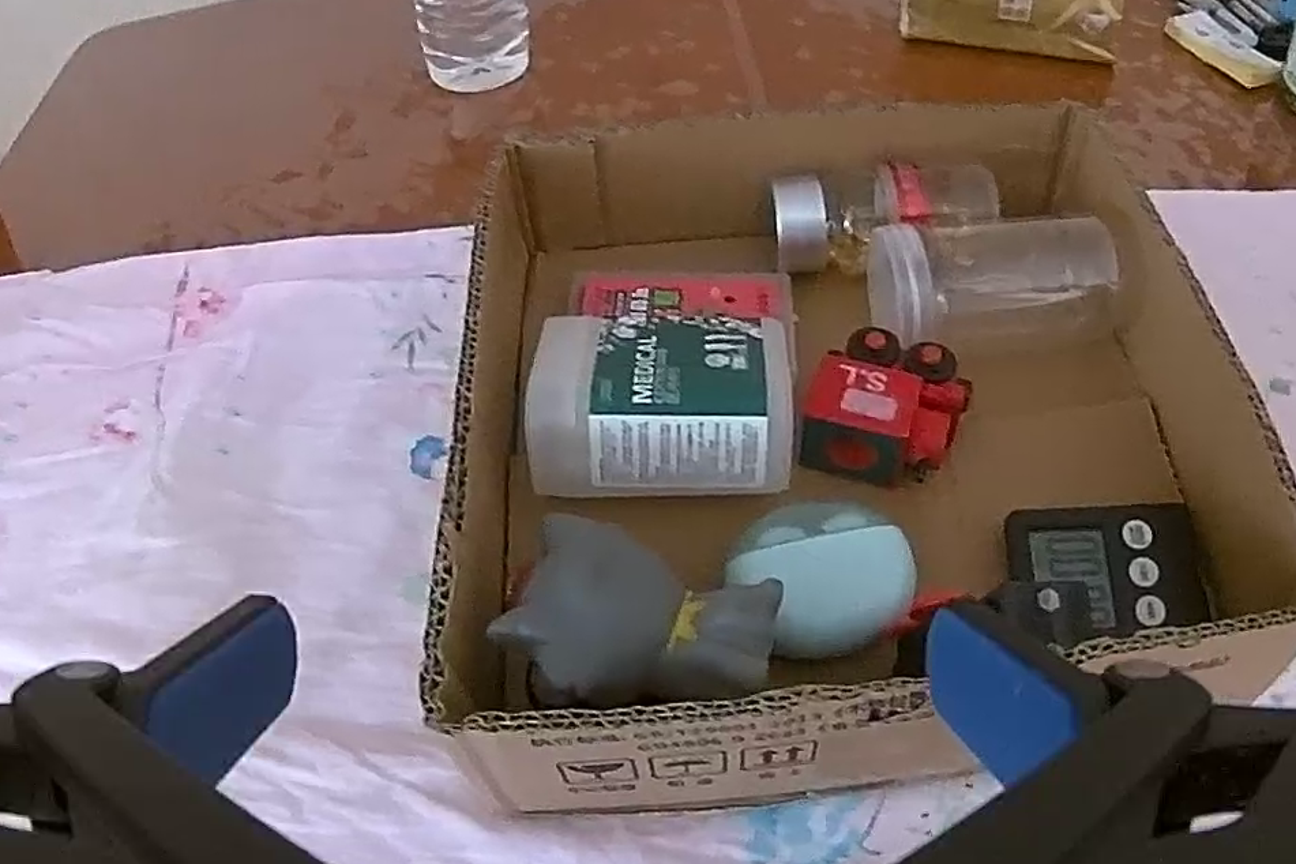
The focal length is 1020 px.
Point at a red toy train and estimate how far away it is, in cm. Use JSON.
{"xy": [878, 414], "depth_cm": 32.0}
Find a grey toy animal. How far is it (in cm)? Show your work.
Location: (605, 623)
Opposite edges: (522, 595), (766, 678)
Apparent size = √((766 − 522)² + (678 − 595)²) = 258 px
Physical size ≈ 6.7 cm
Distance = focal length × physical size / apparent size = 1020 × 6.7 / 258 = 26.5 cm
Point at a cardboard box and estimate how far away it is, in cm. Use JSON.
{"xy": [1157, 414], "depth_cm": 33.9}
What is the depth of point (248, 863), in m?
0.064
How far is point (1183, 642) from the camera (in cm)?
22.1
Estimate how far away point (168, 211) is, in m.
0.507
